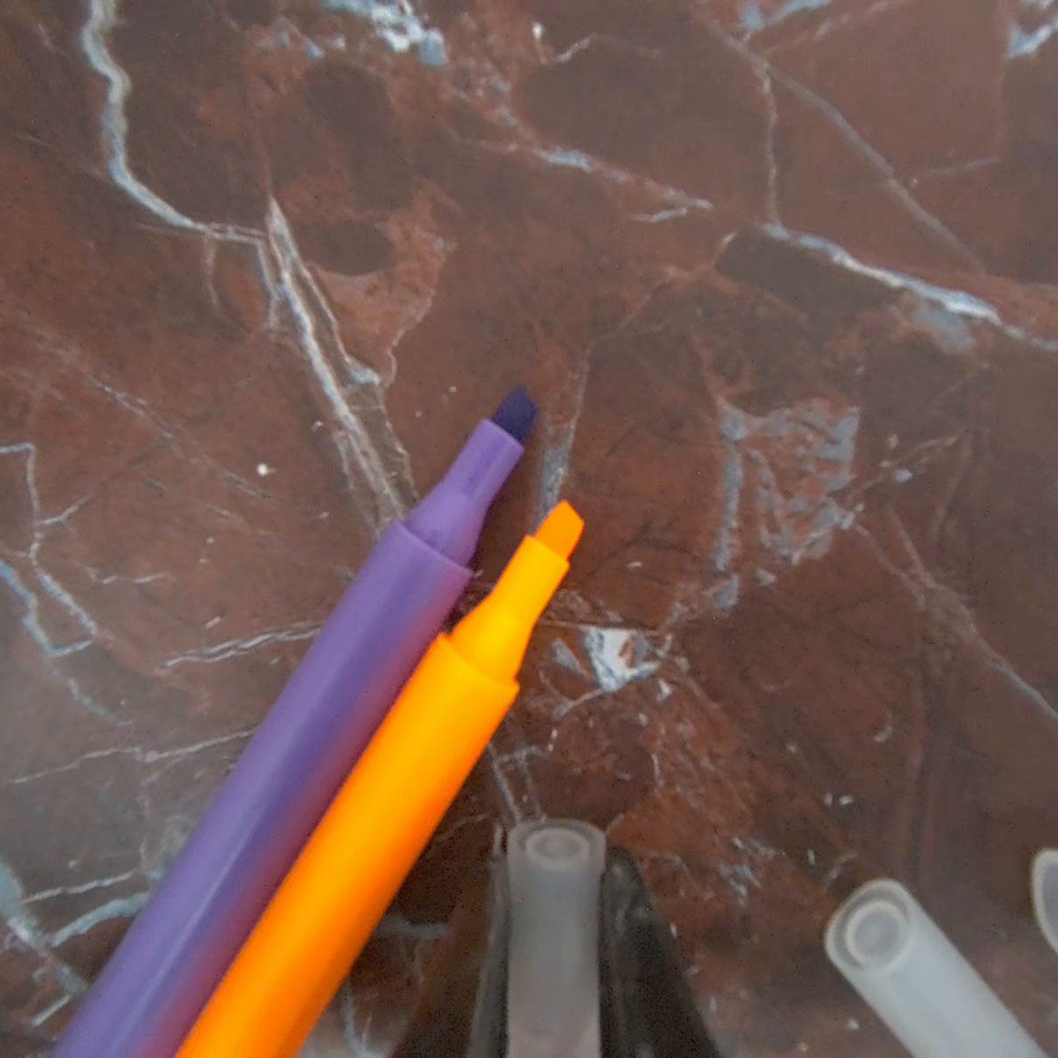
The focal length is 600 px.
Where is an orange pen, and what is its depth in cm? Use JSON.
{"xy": [381, 805], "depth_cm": 8.7}
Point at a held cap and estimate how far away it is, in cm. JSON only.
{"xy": [551, 915], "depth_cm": 8.9}
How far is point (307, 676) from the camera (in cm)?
8.8
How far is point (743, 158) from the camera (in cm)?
10.3
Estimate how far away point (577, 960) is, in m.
0.090
